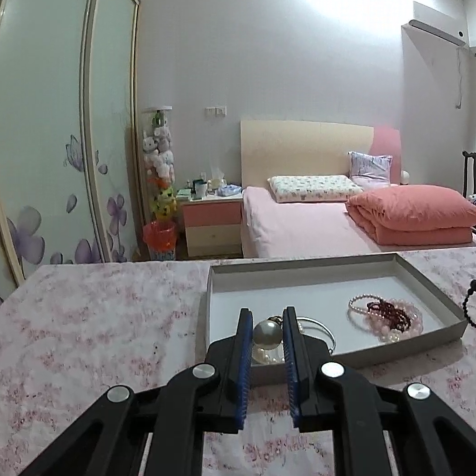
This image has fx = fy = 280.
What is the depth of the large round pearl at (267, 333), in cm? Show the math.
Actual size ≈ 1.5 cm
Opposite edges: (267, 319), (267, 350)
Apparent size = 350 - 319 = 31 px
Depth = focal length * actual size / apparent size = 280 * 1.5 / 31 = 13.5 cm
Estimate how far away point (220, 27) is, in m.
1.80
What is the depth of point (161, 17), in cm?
166.7
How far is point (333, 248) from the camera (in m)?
1.32
